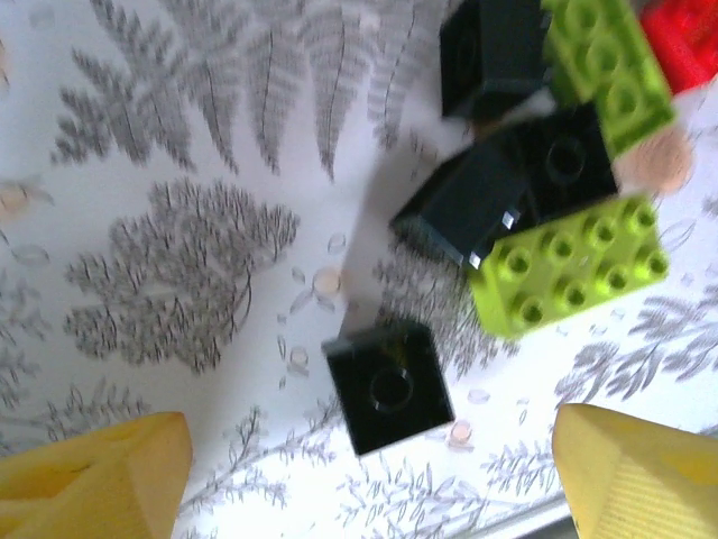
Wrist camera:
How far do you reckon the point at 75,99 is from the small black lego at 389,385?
Measured in 3D, the distance from the point at 75,99 to the small black lego at 389,385 is 5 inches.

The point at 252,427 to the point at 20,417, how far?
The direct distance between the point at 252,427 and the point at 20,417 works out to 3 inches.

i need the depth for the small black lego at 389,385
Seen from the camera, the small black lego at 389,385 lies at a depth of 5 inches.

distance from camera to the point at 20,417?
The point at 20,417 is at a depth of 5 inches.

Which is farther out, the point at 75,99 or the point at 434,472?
Between the point at 75,99 and the point at 434,472, the one lying at greater depth is the point at 434,472.

